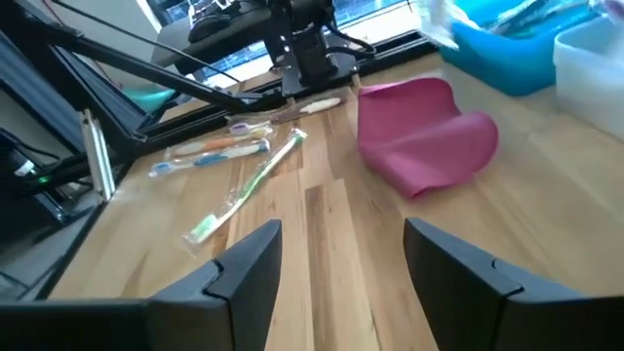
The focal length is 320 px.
### Let's figure out how wide the magenta pouch is. Use inches. Number only.
5.0

